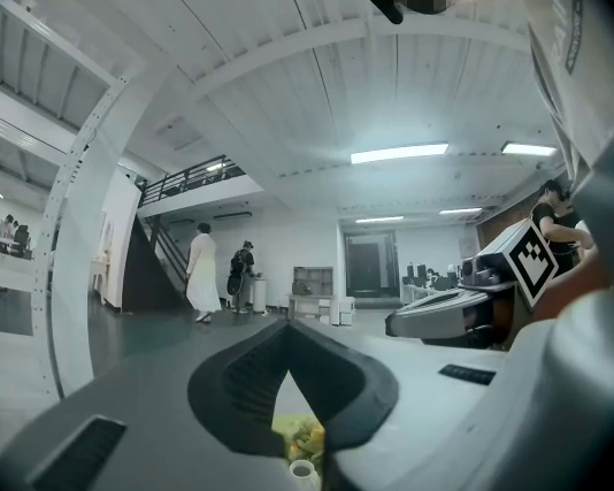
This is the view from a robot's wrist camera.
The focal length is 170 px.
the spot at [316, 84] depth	131 centimetres.
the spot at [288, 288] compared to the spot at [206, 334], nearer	The spot at [206, 334].
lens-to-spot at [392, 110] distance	157 centimetres.
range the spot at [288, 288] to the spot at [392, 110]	373 centimetres.
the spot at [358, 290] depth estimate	625 centimetres.
